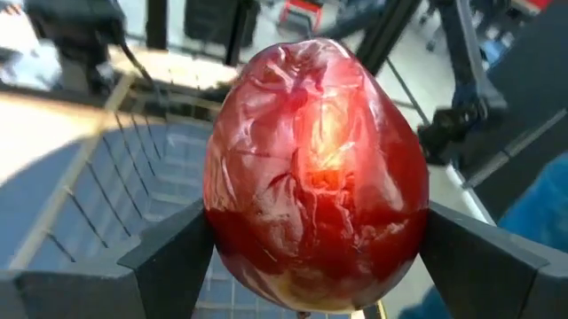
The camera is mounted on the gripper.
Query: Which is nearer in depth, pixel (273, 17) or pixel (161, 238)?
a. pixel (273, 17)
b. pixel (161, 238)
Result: b
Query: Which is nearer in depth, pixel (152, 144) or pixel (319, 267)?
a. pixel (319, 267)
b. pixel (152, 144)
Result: a
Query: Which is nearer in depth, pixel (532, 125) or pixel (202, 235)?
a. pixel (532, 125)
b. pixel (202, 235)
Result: b
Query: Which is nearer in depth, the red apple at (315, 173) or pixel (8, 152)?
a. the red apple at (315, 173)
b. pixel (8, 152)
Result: a
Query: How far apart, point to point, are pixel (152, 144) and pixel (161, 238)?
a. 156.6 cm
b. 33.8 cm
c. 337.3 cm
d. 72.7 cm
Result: b
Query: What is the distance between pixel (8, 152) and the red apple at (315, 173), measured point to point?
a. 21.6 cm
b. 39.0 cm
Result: b
